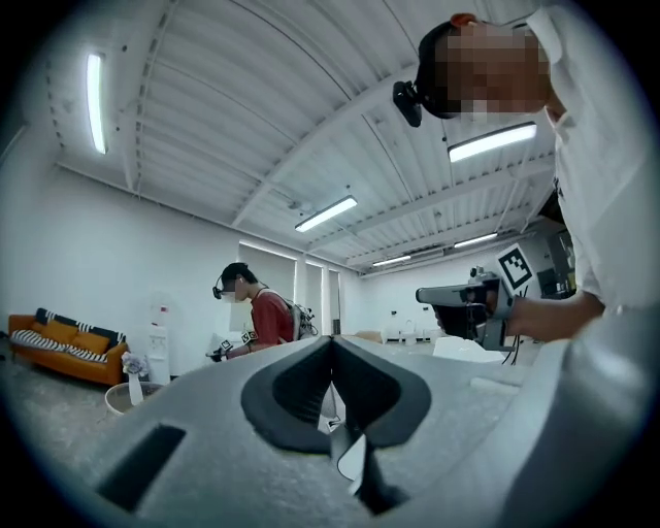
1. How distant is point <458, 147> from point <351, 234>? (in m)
Just about 2.442 m.
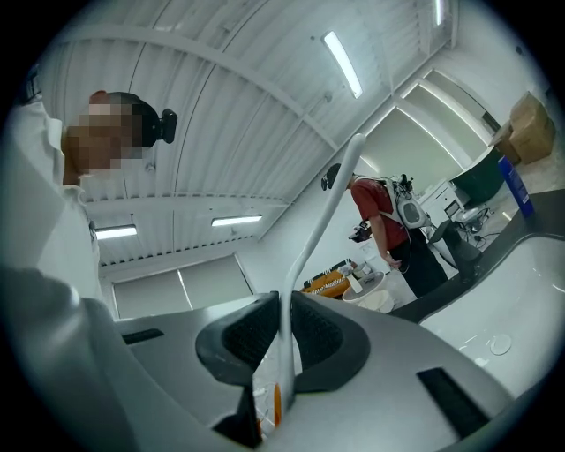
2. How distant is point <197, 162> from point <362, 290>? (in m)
Just about 2.752 m.
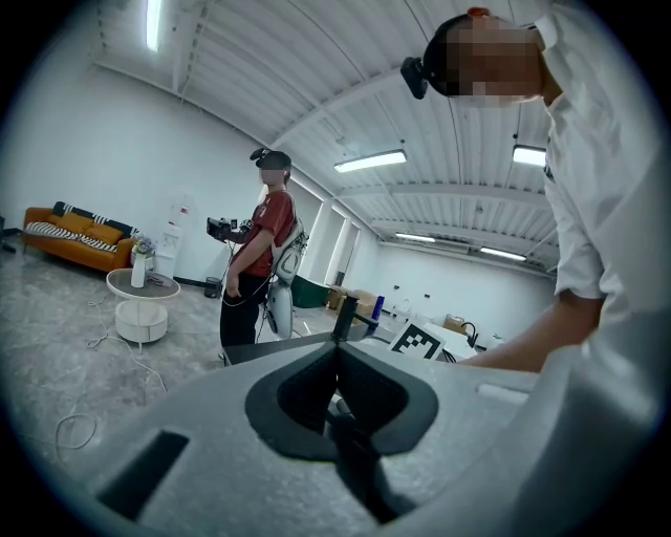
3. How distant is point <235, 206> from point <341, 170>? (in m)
Just about 1.960 m.
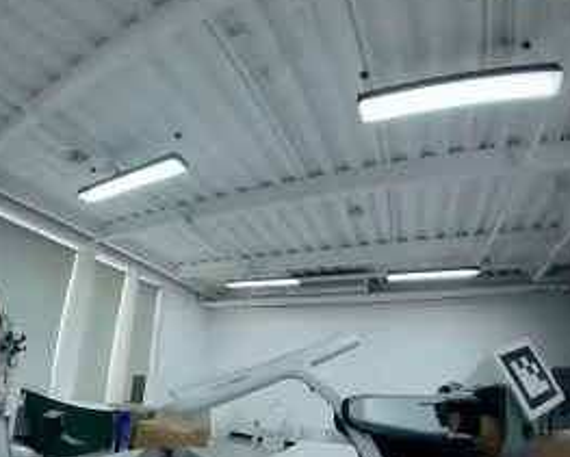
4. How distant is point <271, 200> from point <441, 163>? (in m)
Just about 1.550 m.
